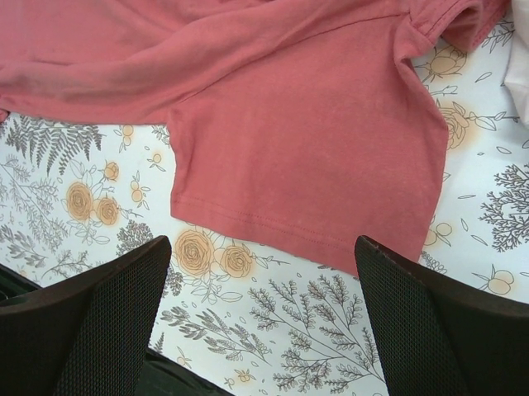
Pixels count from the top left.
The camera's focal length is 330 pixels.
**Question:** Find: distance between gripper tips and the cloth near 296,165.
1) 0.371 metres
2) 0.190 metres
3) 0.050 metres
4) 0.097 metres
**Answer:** 4

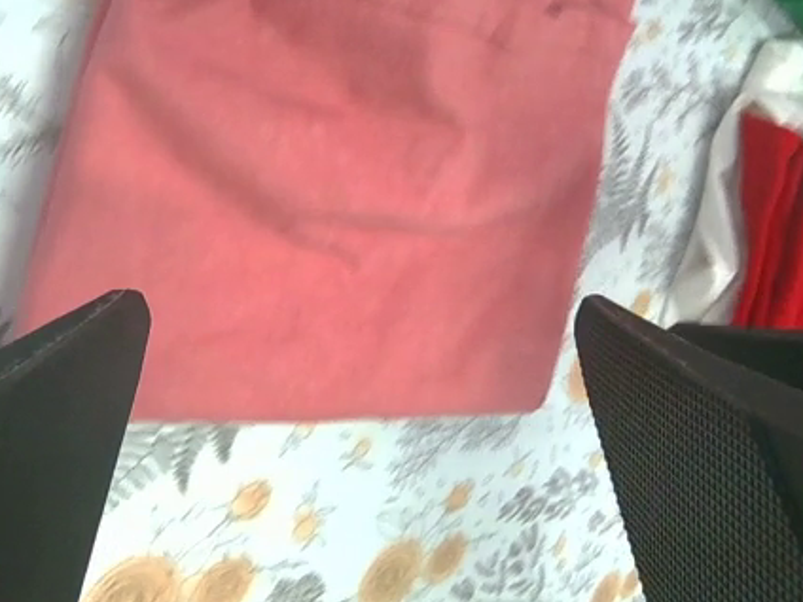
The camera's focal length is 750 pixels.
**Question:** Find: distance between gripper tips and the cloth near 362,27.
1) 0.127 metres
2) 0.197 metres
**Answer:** 1

